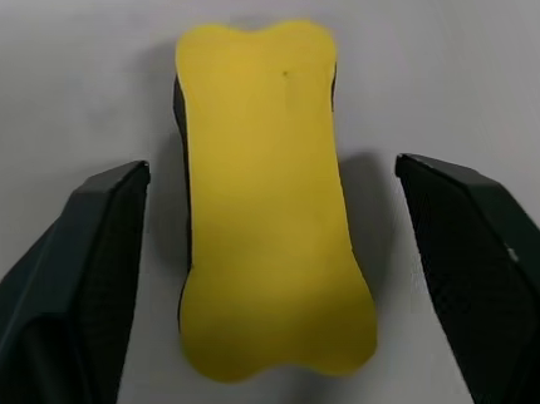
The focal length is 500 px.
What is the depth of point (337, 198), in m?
0.092
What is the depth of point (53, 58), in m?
0.115
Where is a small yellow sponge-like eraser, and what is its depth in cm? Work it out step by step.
Position in the image: (275, 292)
Endpoints: (258, 32), (280, 362)
Size in pixels = sqrt((280 - 258)^2 + (362 - 32)^2) = 331 px
Physical size ≈ 6.2 cm
Distance = focal length * physical size / size in pixels = 500 * 6.2 / 331 = 9.4 cm
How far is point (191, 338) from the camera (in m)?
0.084
